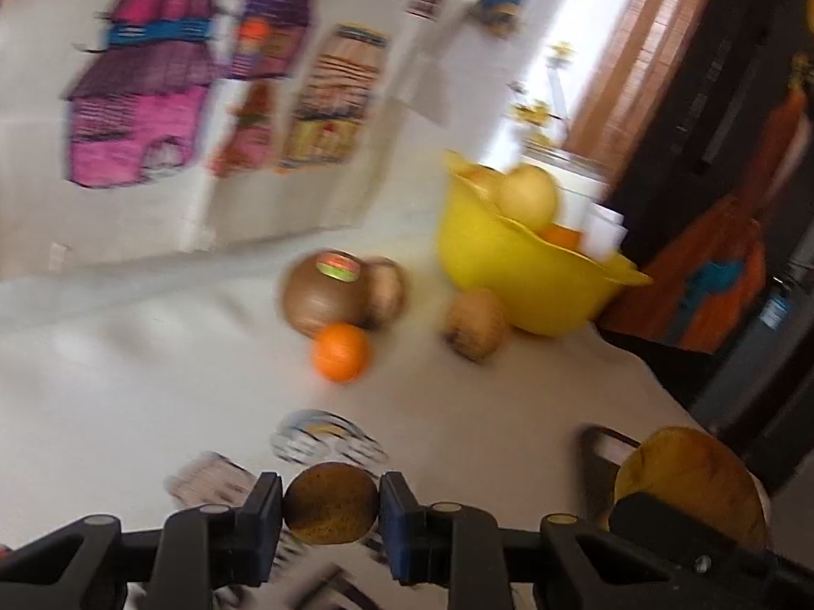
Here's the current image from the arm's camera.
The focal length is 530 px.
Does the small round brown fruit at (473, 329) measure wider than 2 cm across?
yes
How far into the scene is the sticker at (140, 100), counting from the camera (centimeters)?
approx. 21.0 cm
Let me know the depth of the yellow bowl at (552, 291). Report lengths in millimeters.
approx. 400 mm
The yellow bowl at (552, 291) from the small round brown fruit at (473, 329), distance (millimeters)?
approx. 90 mm
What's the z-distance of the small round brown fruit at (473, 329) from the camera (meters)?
approx. 0.370 m
